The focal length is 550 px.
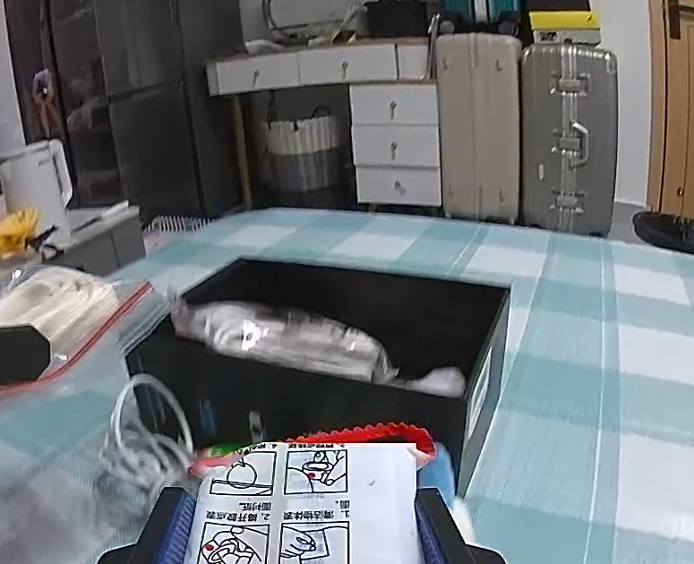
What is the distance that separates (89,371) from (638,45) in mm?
2469

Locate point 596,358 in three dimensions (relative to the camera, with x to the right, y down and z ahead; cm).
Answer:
(17.9, 4.9, 36.3)

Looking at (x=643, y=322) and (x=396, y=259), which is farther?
(x=396, y=259)

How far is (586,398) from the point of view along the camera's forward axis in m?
0.318

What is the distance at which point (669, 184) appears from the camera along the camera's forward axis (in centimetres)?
212.4

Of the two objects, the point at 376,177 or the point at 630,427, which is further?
the point at 376,177

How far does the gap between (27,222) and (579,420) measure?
1042mm

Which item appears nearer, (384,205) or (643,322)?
(643,322)

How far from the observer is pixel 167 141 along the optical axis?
7.864ft

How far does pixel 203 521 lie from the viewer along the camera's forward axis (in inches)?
4.14

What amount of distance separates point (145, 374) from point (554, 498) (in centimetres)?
21.6

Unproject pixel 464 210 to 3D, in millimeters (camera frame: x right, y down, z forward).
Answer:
(448, -279, 2071)

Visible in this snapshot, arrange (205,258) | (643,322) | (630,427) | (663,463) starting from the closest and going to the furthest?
(663,463)
(630,427)
(643,322)
(205,258)

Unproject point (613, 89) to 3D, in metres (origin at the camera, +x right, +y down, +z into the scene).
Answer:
(0.916, -0.687, 1.659)

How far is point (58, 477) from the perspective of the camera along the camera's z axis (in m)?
0.264

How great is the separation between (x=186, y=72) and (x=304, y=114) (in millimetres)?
587

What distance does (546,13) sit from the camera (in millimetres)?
1751

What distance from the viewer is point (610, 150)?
5.733 feet

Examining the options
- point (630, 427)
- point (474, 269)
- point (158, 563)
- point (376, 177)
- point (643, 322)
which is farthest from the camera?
point (376, 177)

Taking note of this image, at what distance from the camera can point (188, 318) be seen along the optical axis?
0.928 feet

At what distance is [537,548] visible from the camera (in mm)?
213

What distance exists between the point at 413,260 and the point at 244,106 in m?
2.076

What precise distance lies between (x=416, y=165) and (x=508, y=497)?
192.8 centimetres
